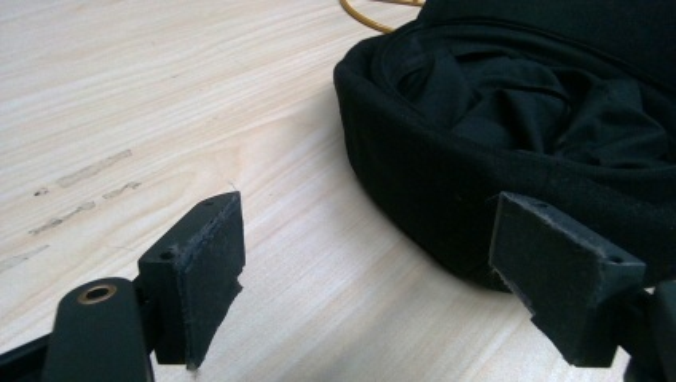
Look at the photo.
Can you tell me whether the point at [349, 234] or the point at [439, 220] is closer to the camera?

The point at [439, 220]

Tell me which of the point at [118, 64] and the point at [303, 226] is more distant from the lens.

The point at [118, 64]

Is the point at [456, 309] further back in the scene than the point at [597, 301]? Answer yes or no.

Yes

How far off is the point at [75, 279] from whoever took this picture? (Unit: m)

0.154 meters

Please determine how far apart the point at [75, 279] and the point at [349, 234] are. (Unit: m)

0.129 meters

